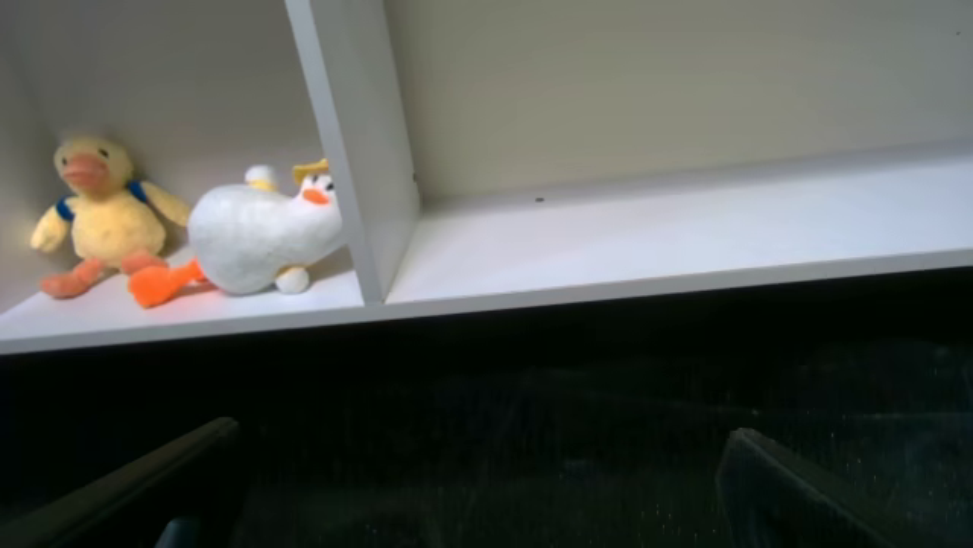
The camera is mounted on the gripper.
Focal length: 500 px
An instruction says 'move ___ from the divider at (358, 152) to reach the duck at (99, 215)' in the camera's view. Which word would make it wrong, right or left? Answer: Right
If a laser dot intended for the divider at (358, 152) fell on the duck at (99, 215), would the dot be off to the right or left of where it should be? Answer: Left
